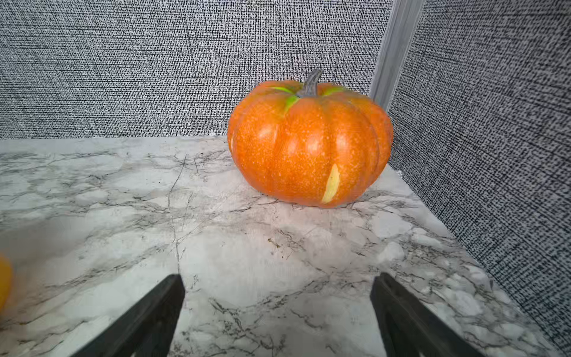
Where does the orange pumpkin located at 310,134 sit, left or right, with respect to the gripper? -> Right
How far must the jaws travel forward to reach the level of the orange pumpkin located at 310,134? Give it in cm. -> 13.6 centimeters
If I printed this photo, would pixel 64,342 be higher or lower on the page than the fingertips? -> Lower
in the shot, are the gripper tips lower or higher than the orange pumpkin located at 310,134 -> Lower
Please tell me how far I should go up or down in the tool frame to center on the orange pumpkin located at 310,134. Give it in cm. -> 3.1 centimeters up
